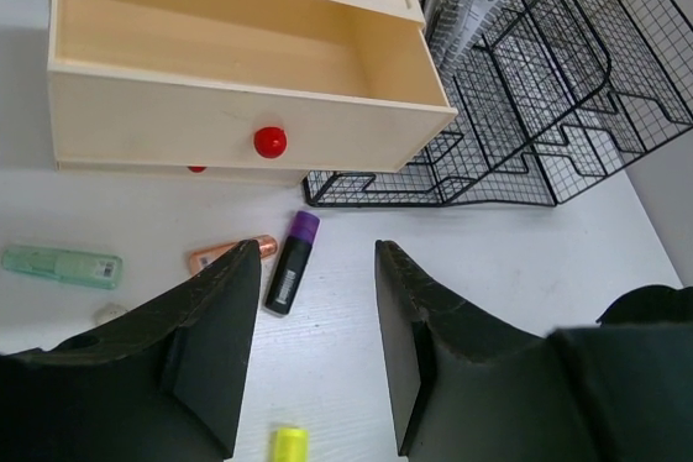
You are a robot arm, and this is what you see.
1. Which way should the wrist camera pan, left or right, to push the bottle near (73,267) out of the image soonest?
right
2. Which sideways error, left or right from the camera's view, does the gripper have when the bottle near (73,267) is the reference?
right
